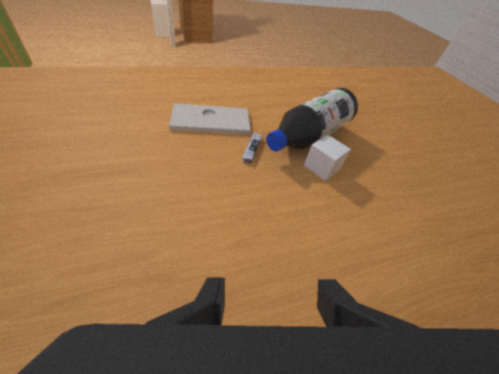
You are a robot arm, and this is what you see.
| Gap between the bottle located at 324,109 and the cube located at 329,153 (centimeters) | 1 |
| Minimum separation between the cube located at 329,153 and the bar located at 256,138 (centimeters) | 8 |
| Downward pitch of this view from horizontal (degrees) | 48 |
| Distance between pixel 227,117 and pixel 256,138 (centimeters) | 7 |
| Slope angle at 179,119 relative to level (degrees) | 0 |
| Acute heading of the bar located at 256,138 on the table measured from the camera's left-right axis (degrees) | 74 |
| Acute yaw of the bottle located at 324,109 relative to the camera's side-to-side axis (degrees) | 43 |
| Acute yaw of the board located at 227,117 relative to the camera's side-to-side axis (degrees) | 4 |
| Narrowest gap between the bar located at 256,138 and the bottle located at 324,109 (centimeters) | 2 |
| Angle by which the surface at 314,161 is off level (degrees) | 90 |
